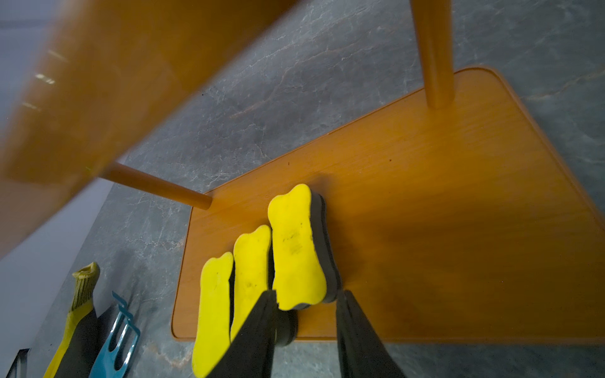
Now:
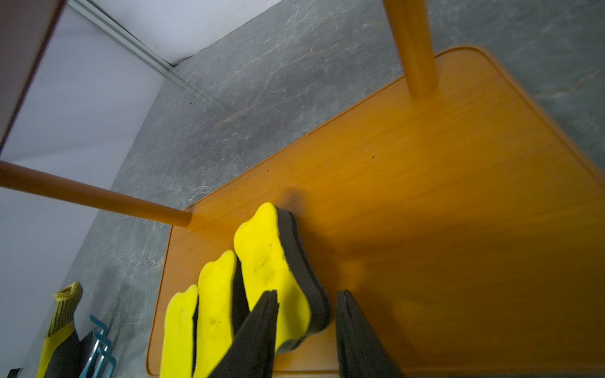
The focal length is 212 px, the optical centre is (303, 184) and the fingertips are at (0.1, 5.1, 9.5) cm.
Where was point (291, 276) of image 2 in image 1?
[315, 255]
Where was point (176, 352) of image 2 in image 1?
[213, 307]
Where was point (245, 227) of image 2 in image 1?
[280, 200]
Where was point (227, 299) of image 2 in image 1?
[263, 267]
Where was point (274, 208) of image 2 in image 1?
[308, 188]
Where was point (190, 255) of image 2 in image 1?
[211, 236]
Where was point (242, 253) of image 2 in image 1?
[274, 222]
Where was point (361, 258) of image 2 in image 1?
[378, 246]
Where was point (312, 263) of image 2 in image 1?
[332, 246]
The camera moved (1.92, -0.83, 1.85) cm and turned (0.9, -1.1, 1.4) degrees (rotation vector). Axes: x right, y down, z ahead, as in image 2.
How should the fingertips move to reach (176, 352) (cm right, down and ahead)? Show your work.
Match in image 1: (213, 307)
Lens distortion: small
With the camera's turn undone = (213, 307) rotated by (-0.9, 1.1, -1.4) degrees = (220, 313)
Shift in x = 220 - 176 = 44 px
Pixels from centre = 220 - 303 = -83 px
Depth = (focal length × move right - pixels from centre × move ahead) / shift = (212 × 1.92 - (-83) × 1.85) / 44 = (407.04 - (-153.55)) / 44 = 560.59 / 44 = 12.7 cm
Right of the camera ≈ -7.6 cm
Down from the camera ≈ 9.4 cm
Offset = (right, down, depth) - fingertips = (-7.6, 9.4, 12.7) - (0.1, 5.1, 9.5) = (-7.7, 4.3, 3.2) cm
Is that point where the fingertips would close? no
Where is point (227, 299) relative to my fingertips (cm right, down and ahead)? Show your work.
Match in image 1: (263, 267)
Lens distortion: small
With the camera's turn undone = (263, 267) rotated by (-0.9, 1.1, -1.4) degrees = (269, 271)
Shift in x = 269 - 227 = 42 px
Pixels from centre = 269 - 303 = -34 px
Depth = (focal length × move right - pixels from centre × move ahead) / shift = (212 × 1.92 - (-34) × 1.85) / 42 = (407.04 - (-62.9)) / 42 = 469.94 / 42 = 11.2 cm
Right of the camera ≈ -4.0 cm
Down from the camera ≈ 5.7 cm
Offset = (right, down, depth) - fingertips = (-4.0, 5.7, 11.2) - (0.1, 5.1, 9.5) = (-4.1, 0.6, 1.7) cm
Is that point where the fingertips would close? maybe
